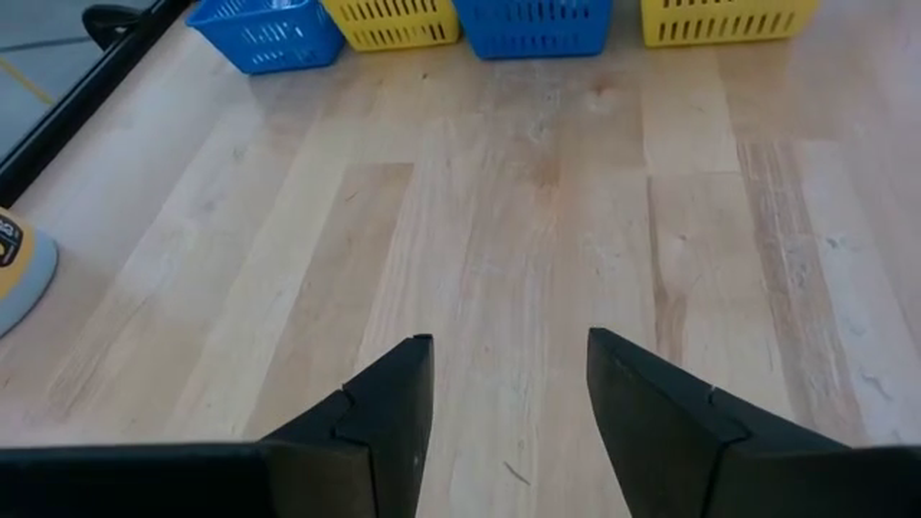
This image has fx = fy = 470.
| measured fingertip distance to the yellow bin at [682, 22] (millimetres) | 270 |
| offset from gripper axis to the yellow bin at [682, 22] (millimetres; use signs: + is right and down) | [122, -98] |
